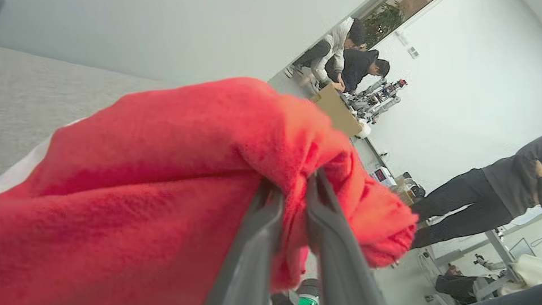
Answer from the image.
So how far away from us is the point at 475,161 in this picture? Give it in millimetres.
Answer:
3149mm
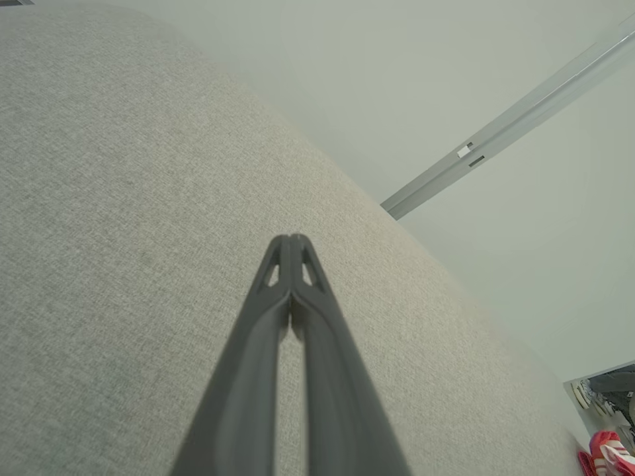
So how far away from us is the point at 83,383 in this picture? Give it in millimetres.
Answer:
129mm
